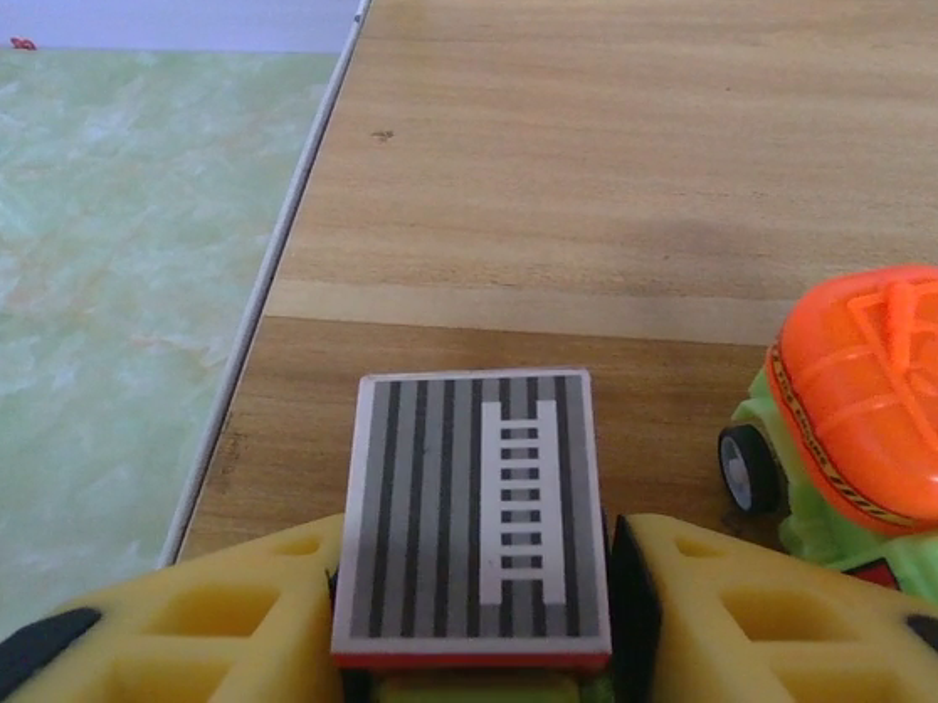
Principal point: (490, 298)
**Find the displacement vector from the gripper fingertips to the small toy truck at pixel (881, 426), in centimeters, with components along the camera axes, x right, y down, z forward.**
[4.1, -1.6, -2.5]

